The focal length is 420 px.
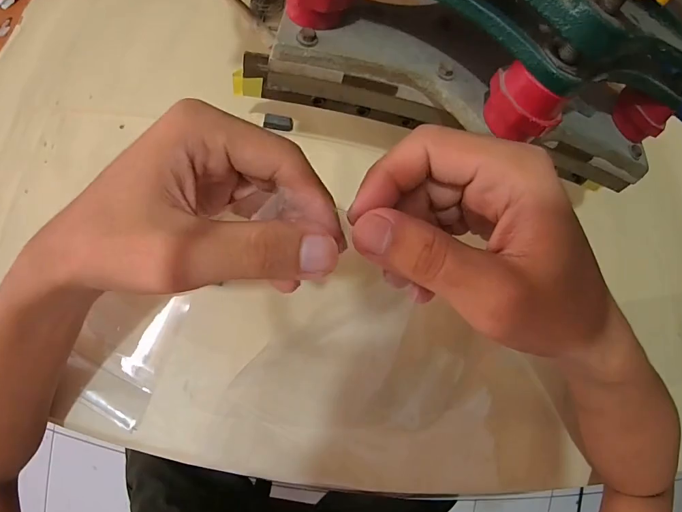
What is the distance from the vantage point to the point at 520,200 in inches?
5.29

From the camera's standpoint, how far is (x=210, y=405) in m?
0.255

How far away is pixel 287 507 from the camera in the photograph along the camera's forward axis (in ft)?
1.665

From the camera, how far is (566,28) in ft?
0.439

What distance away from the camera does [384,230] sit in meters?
0.148

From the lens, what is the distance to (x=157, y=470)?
0.439 meters

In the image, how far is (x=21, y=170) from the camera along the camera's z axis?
10.90 inches

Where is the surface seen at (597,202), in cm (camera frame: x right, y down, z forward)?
(27.5, -6.1, 38.9)

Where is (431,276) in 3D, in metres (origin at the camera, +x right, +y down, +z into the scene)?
(0.031, 0.007, 0.141)

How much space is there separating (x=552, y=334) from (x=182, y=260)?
12.9cm

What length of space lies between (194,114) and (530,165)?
11.9cm

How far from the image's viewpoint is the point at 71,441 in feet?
3.058

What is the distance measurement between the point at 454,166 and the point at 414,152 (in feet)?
0.050

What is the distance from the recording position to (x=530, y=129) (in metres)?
0.183

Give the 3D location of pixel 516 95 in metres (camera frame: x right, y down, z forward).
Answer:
(0.083, -0.076, 0.177)

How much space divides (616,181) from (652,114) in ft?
0.206

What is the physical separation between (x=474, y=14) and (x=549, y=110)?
0.186 feet

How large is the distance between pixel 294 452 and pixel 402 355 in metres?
0.099
